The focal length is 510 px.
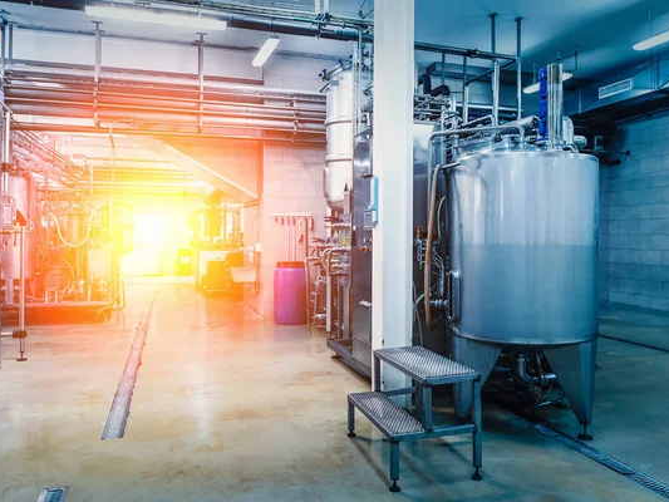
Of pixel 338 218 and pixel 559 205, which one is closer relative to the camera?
pixel 559 205

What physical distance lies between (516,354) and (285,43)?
217 inches

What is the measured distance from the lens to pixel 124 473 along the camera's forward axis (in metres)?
2.68

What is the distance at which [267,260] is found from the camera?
25.4 feet

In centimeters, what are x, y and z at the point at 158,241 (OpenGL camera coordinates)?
(-621, 33, -1787)

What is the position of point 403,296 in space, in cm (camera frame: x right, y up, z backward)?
(48, -32, -351)

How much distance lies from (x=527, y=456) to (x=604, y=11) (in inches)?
223

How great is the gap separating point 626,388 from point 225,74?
21.4ft

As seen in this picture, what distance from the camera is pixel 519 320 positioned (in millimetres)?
3177

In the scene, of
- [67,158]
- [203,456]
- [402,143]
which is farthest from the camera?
[67,158]

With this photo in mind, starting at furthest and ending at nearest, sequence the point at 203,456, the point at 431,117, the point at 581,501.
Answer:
the point at 431,117, the point at 203,456, the point at 581,501

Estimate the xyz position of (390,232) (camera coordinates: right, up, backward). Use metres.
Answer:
(0.40, 0.13, -3.57)

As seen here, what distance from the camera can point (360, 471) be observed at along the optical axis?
274cm

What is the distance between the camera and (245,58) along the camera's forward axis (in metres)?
7.73

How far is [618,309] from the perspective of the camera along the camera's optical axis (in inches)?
342

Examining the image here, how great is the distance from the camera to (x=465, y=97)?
5367 millimetres

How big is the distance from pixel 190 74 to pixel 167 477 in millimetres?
6359

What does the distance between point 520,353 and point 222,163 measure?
583cm

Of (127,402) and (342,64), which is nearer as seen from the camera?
(127,402)

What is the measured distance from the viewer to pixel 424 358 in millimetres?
3057

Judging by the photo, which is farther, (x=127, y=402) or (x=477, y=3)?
(x=477, y=3)

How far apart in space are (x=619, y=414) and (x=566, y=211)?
1602 mm

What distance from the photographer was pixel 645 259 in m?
8.67
